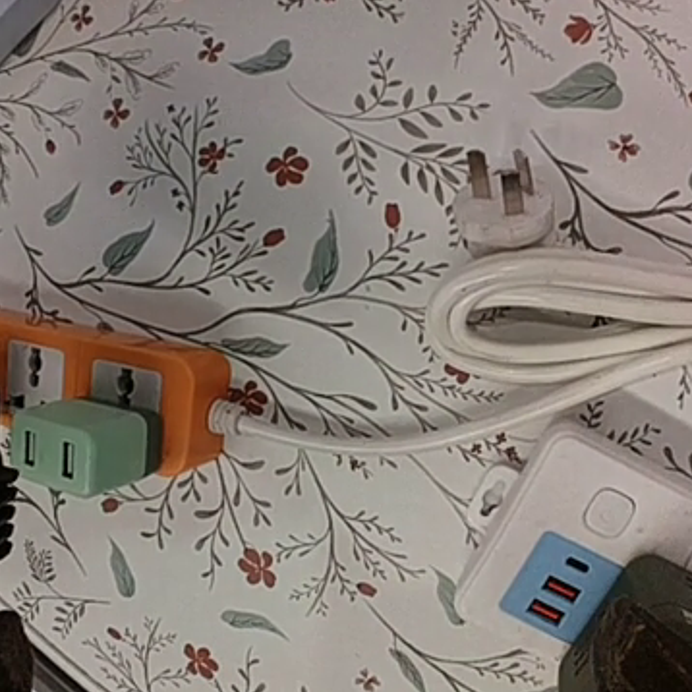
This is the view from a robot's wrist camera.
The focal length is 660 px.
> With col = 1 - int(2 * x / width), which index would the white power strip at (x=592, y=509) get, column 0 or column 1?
Column 0.
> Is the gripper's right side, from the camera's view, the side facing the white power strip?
Yes.
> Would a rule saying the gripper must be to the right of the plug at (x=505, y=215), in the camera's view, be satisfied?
No.
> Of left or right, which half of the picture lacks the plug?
Left.
